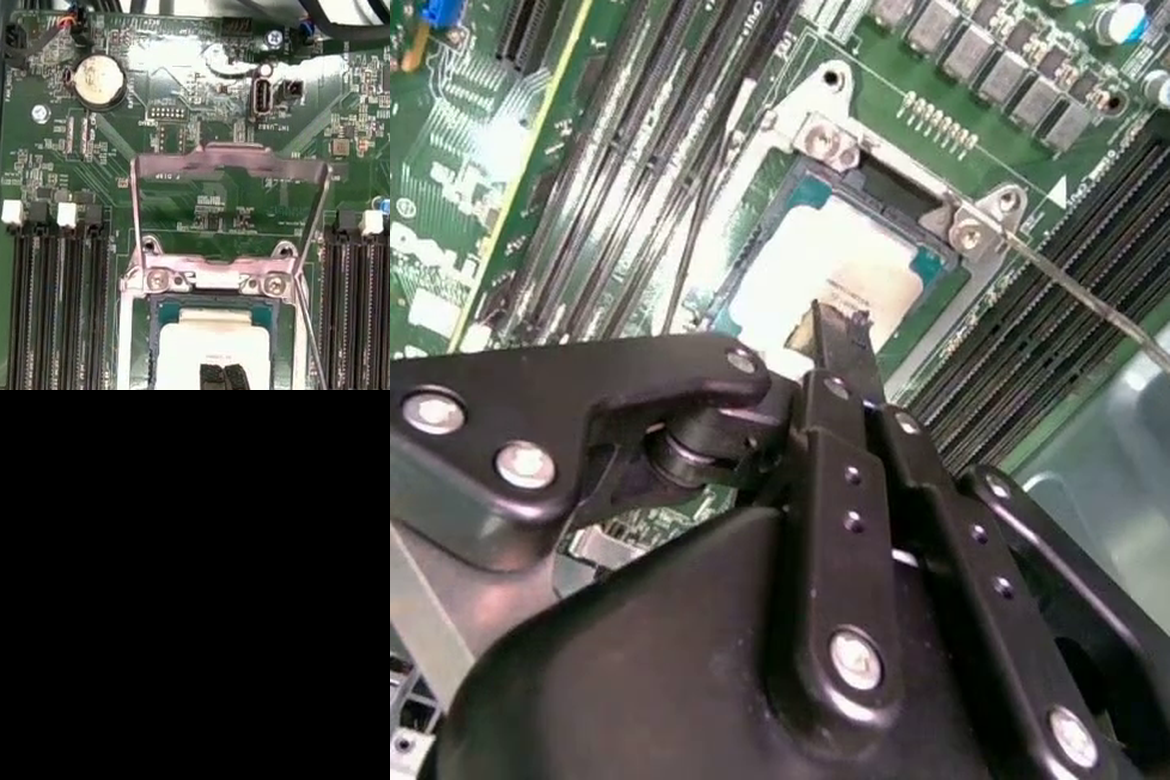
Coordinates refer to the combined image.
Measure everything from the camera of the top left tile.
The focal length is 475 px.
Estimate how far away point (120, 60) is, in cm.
19.5
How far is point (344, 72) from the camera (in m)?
0.20
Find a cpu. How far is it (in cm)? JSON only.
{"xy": [208, 352], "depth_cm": 18.1}
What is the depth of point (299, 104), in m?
0.20
